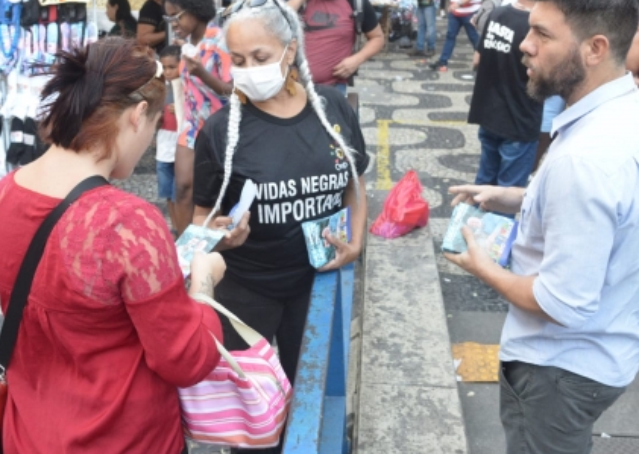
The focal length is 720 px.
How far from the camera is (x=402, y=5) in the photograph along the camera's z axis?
45.5 feet

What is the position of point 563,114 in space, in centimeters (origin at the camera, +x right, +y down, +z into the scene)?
(68, -31, 199)

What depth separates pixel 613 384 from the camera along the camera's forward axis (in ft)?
6.82

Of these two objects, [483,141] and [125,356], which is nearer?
[125,356]

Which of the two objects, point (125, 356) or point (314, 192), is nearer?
point (125, 356)

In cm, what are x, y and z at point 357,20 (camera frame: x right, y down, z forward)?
(29, -156, 540)

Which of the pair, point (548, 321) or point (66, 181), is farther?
point (548, 321)

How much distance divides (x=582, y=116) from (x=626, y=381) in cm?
79

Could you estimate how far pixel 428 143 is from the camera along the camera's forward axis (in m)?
8.38

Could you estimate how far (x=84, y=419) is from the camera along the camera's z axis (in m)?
1.67

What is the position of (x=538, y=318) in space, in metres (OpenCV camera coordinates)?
(0.63, 0.26, 2.08)

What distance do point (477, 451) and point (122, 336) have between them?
7.48 ft

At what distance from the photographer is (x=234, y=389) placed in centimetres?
193

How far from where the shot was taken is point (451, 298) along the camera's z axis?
488cm

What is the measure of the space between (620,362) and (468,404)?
176 centimetres

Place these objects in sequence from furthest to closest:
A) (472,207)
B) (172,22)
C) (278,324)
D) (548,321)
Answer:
(172,22)
(278,324)
(472,207)
(548,321)

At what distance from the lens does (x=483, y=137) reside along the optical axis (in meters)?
5.45

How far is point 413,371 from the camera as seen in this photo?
332 cm

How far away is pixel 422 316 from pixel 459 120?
20.0 ft

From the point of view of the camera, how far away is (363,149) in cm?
274

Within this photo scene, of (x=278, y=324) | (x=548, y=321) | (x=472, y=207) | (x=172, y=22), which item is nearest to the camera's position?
(x=548, y=321)

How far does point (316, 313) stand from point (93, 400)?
0.85 m

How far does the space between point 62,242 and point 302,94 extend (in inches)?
50.9
